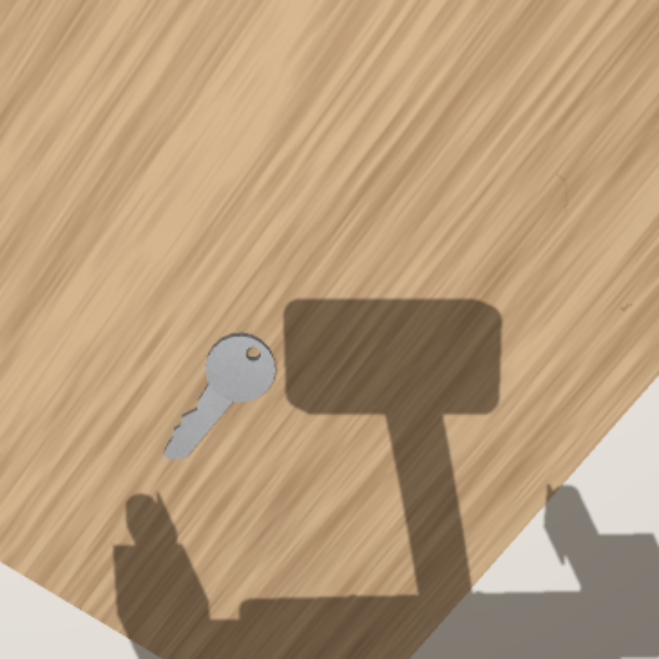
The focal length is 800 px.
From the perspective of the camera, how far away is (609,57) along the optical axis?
0.205 metres

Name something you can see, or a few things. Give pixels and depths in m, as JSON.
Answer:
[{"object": "key", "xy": [223, 388], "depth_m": 0.215}]

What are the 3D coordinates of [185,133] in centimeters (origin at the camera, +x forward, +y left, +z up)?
(19.9, 3.7, 5.0)

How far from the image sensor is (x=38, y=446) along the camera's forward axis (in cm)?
21.8

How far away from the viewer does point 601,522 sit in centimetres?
24.2

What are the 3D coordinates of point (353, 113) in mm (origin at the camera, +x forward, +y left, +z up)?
(202, -6, 55)

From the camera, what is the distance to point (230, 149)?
0.201 m

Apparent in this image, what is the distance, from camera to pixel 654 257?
0.726 ft

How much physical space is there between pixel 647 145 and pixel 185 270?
0.124 metres

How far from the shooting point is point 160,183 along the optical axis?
202mm

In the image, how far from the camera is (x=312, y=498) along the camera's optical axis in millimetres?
231

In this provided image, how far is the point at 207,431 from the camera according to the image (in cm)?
21.8
